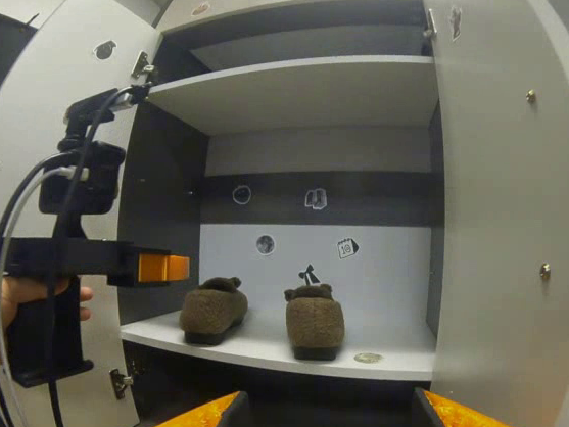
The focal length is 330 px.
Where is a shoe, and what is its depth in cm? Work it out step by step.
Pixel: (314, 312)
Opposite edges: (286, 325), (343, 320)
Apparent size = sqrt((343 - 286)^2 + (325 - 320)^2) = 57 px
Physical size: about 7.2 cm
Depth = focal length * physical size / apparent size = 330 * 7.2 / 57 = 41.7 cm
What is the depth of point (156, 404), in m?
0.486
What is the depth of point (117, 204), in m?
0.427
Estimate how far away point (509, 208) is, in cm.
17.6
